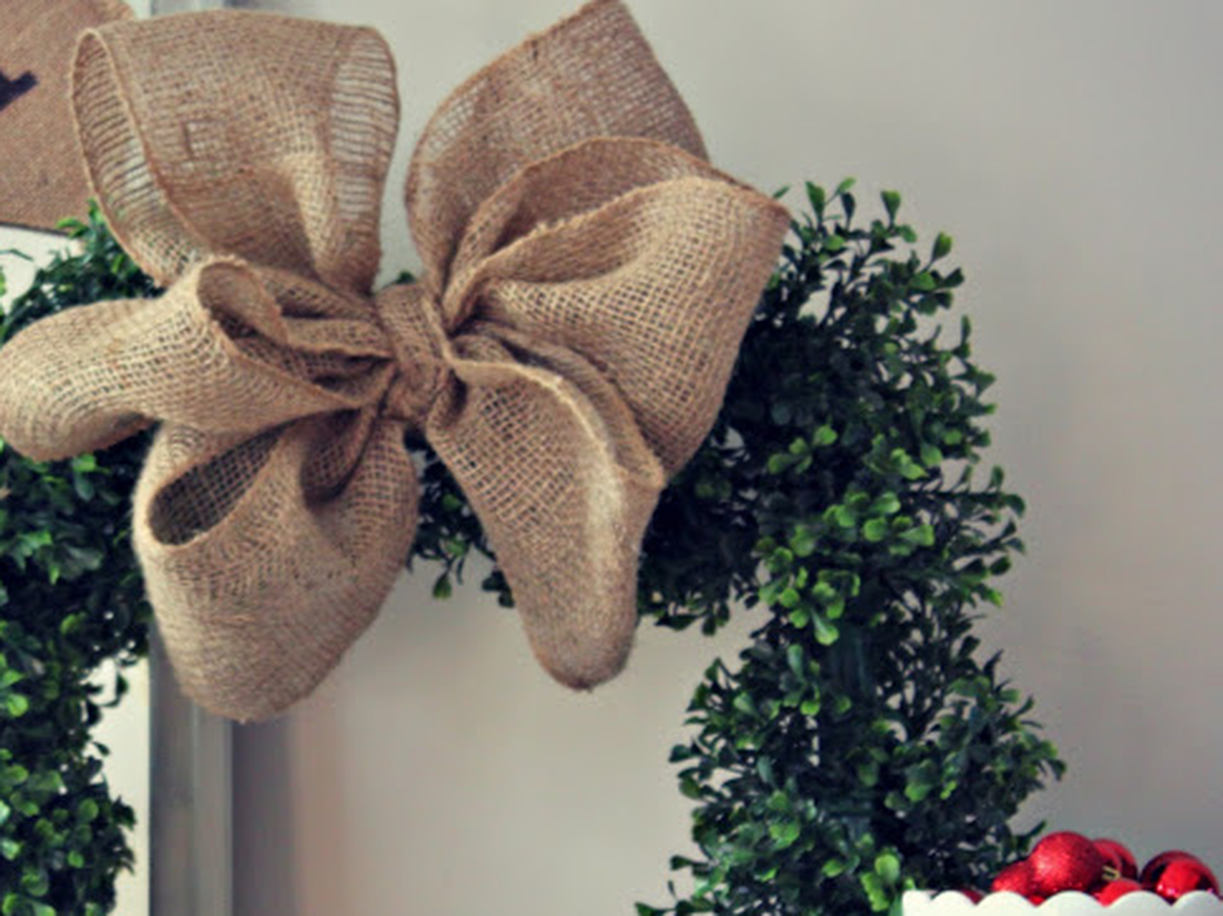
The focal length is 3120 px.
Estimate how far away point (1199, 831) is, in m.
1.259
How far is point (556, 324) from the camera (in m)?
1.133
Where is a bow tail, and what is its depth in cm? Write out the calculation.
Pixel: (553, 495)
Edge pixels: (500, 341), (611, 675)
Apparent size = √((611 − 500)² + (675 − 341)²) = 352 px
Real size ≈ 12.8 cm
Distance from the camera = focal length × real size / apparent size = 3120 × 12.8 / 352 = 113.5 cm
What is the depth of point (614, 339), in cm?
112.6
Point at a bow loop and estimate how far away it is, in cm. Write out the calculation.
Pixel: (240, 142)
Edge pixels: (74, 102), (387, 175)
Apparent size = √((387 − 74)² + (175 − 102)²) = 321 px
Real size ≈ 11.7 cm
Distance from the camera = focal length × real size / apparent size = 3120 × 11.7 / 321 = 113.7 cm
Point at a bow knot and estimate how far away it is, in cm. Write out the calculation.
Pixel: (414, 349)
Edge pixels: (409, 283), (419, 425)
Apparent size = √((419 − 409)² + (425 − 283)²) = 142 px
Real size ≈ 5.2 cm
Distance from the camera = focal length × real size / apparent size = 3120 × 5.2 / 142 = 114.3 cm
